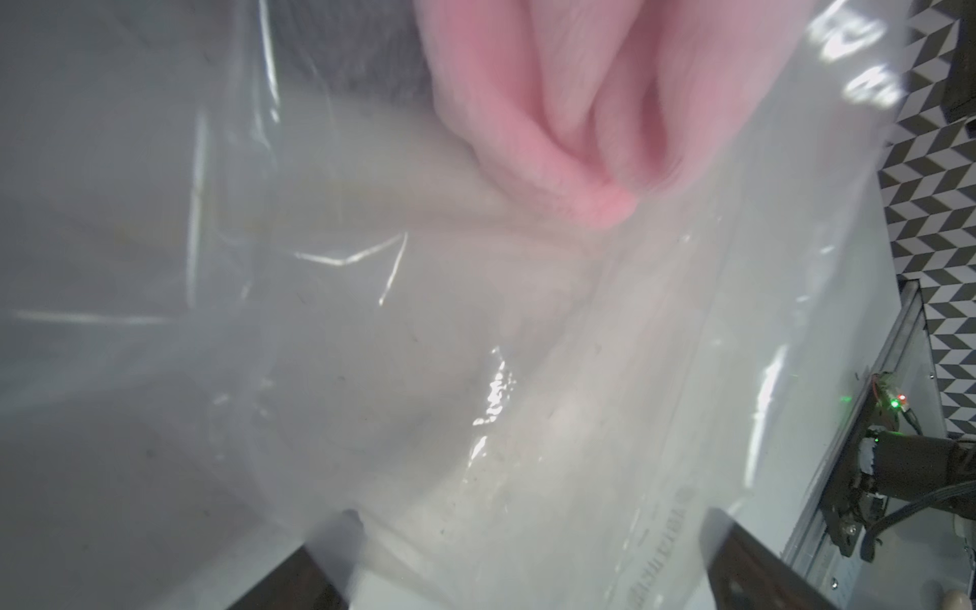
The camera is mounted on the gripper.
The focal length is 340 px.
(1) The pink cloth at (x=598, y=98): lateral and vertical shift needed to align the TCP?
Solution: Right: 0.029 m; up: 0.096 m.
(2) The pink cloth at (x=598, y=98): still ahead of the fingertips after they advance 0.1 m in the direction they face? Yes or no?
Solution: No.
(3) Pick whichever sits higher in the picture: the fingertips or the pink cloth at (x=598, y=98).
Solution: The pink cloth at (x=598, y=98).
